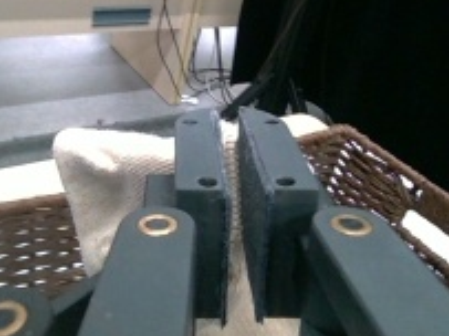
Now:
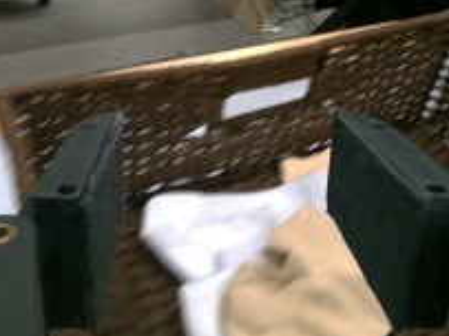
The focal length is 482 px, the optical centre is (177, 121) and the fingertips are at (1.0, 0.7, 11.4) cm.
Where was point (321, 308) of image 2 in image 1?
out of view
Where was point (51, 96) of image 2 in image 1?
out of view
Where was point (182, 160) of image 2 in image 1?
[82, 276]
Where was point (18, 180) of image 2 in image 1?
out of view
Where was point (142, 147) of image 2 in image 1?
[40, 268]
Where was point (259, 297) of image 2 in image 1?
out of view
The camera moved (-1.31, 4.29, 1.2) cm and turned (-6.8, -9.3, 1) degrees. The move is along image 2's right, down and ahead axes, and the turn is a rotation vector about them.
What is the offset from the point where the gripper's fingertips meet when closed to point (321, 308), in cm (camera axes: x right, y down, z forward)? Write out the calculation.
In image 1: out of view, so can't triangulate
Depth by eye ≈ 26.4 cm
Right of the camera = (x - centre x) · depth / focal length = (321 - 177) · 26.4 / 482 = 7.9 cm
Down from the camera = (y - centre y) · depth / focal length = (308 - 121) · 26.4 / 482 = 10.2 cm
From the fingertips = (right, down, depth) - fingertips = (7.9, 10.2, 26.4) - (1.0, 0.7, 11.4) = (6.9, 9.5, 15.0) cm
Would closing now pinch that exact spot? no
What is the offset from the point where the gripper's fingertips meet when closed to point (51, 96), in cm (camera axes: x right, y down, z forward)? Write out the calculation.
In image 1: out of view, so can't triangulate
Depth by eye ≈ 28.1 cm
Right of the camera = (x - centre x) · depth / focal length = (51 - 177) · 28.1 / 482 = -7.3 cm
Down from the camera = (y - centre y) · depth / focal length = (96 - 121) · 28.1 / 482 = -1.5 cm
From the fingertips = (right, down, depth) - fingertips = (-7.3, -1.5, 28.1) - (1.0, 0.7, 11.4) = (-8.3, -2.2, 16.7) cm
Would closing now pinch that exact spot? no
